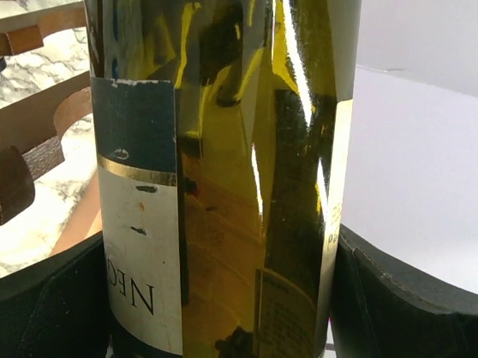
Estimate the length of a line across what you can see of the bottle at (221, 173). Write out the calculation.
True size: about 6.0 cm
Opposite edges: (98, 173), (343, 173)
Size in pixels = 343 - 98 = 245 px
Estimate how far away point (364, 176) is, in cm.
88.3
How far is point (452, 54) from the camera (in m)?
0.769
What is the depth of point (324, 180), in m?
0.087
